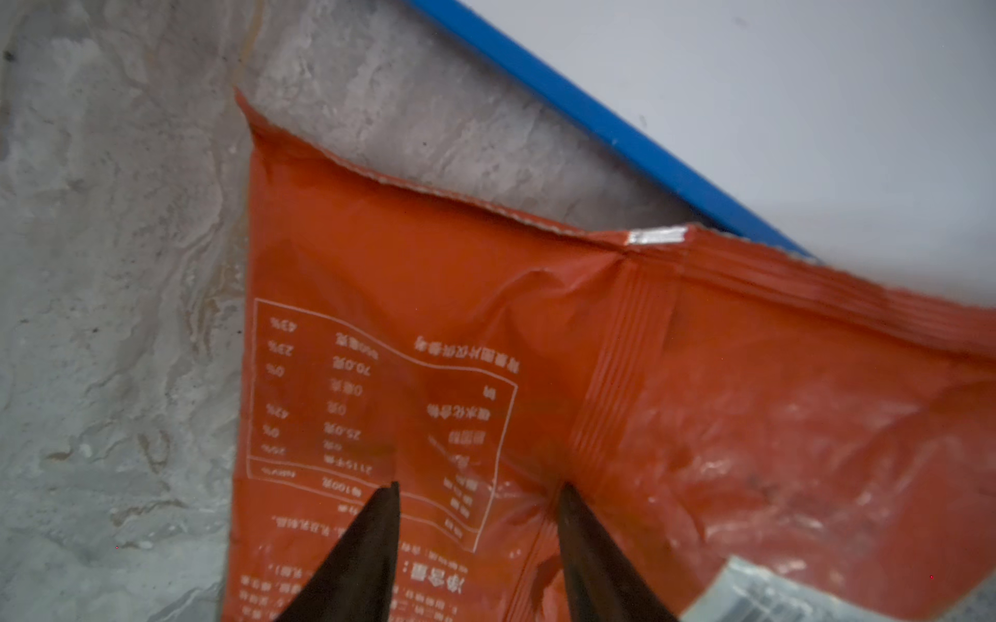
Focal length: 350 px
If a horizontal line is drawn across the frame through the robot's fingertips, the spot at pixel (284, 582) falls below it.
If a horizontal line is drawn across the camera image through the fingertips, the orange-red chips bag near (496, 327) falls above it.
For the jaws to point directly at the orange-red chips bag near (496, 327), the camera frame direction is up.
